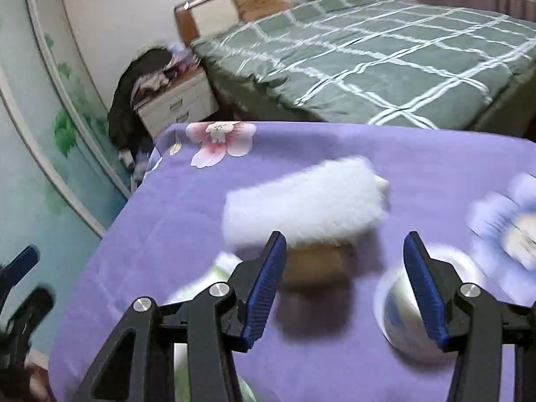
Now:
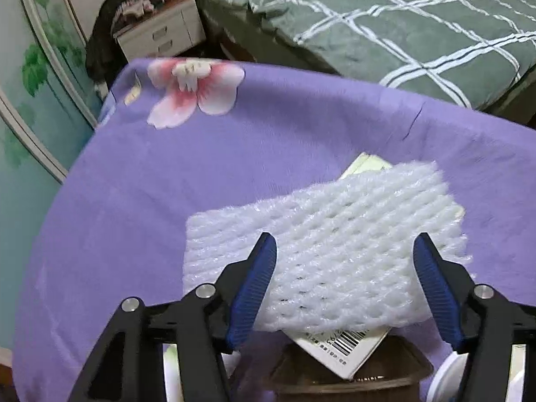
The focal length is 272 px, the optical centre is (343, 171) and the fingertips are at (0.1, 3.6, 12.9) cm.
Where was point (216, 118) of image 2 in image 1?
[240, 158]
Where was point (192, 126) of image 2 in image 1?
[224, 164]
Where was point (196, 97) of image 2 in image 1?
[225, 146]
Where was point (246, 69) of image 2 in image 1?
[257, 124]
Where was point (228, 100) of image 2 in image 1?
[247, 146]
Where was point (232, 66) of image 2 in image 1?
[247, 124]
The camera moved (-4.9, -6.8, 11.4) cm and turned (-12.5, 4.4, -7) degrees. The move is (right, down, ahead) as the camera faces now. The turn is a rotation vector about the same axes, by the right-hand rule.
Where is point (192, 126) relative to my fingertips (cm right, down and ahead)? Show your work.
In image 1: (224, 164)
Lens distortion: too large to triangulate
Depth ≈ 23.4 cm
Right of the camera ≈ -14.8 cm
Down from the camera ≈ -4.3 cm
Offset = (right, down, depth) - fingertips = (-14.8, -4.3, 23.4) - (0.1, 3.6, 12.9) = (-14.9, -7.9, 10.5) cm
Between the fingers? no
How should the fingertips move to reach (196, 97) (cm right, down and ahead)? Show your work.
In image 1: (225, 146)
Lens distortion: too large to triangulate
Depth ≈ 25.1 cm
Right of the camera ≈ -15.7 cm
Down from the camera ≈ -7.9 cm
Offset = (right, down, depth) - fingertips = (-15.7, -7.9, 25.1) - (0.1, 3.6, 12.9) = (-15.8, -11.5, 12.2) cm
Between the fingers? no
